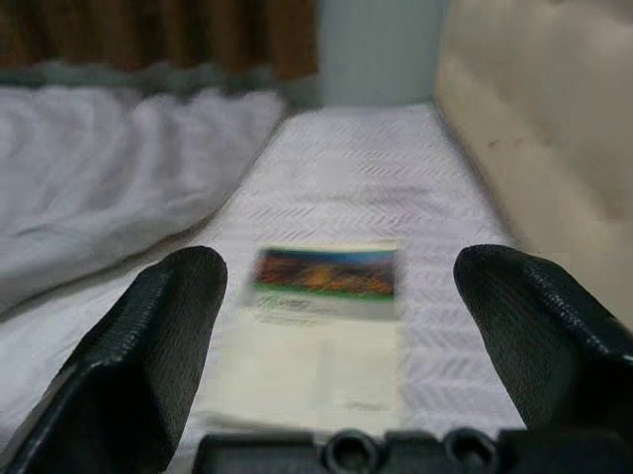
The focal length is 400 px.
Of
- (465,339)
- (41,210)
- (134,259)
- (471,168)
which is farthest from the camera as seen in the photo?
(471,168)

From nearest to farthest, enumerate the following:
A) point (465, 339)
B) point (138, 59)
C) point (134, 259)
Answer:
point (465, 339) < point (134, 259) < point (138, 59)

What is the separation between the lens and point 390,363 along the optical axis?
433 millimetres

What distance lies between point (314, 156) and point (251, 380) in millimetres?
541

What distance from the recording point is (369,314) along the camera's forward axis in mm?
484

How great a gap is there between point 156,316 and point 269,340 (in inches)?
16.29

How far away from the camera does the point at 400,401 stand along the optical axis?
40.4 centimetres

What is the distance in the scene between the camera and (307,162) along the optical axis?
0.836 meters

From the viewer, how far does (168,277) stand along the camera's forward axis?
0.077 metres

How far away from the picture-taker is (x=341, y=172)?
0.793 metres

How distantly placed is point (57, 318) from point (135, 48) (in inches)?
29.39

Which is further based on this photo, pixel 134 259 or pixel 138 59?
pixel 138 59

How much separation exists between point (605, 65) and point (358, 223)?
36.4 centimetres

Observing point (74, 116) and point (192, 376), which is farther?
point (74, 116)

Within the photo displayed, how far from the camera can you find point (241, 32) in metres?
0.962

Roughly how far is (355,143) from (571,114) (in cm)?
50.4

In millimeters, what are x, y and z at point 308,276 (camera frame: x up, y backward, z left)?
(-55, -542, 13)

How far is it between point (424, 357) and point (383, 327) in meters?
0.057

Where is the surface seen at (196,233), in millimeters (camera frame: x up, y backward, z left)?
(3, -631, 191)

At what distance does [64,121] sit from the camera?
96.0 centimetres

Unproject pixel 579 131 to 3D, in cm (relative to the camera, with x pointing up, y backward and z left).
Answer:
(11.0, -42.1, -27.6)

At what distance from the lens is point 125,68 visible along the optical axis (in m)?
0.979

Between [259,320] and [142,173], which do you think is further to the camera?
[142,173]
